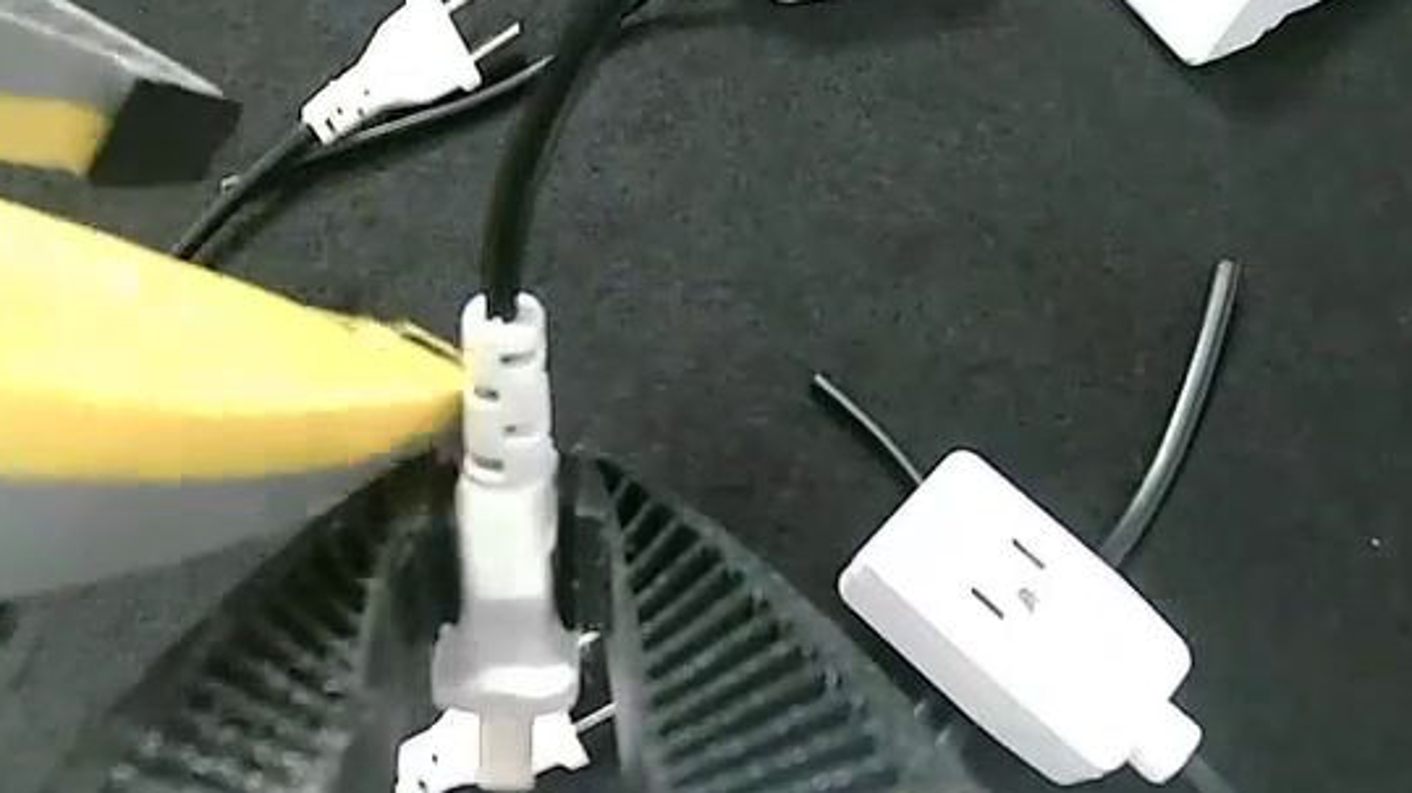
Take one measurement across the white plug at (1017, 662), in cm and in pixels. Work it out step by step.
Actual size ≈ 3.2 cm
Opposite edges: (969, 716), (1106, 564)
Size in the image = sqrt((1106 - 969)^2 + (716 - 564)^2) = 205 px
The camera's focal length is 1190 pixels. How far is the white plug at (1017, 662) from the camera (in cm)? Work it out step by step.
Distance from the camera = focal length * actual size / size in the image = 1190 * 3.2 / 205 = 18.6 cm
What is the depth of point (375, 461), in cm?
10.5
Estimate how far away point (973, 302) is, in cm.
24.4
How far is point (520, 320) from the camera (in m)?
0.111
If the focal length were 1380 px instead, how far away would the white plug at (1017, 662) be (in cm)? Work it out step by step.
Distance from the camera = focal length * actual size / size in the image = 1380 * 3.2 / 205 = 21.5 cm
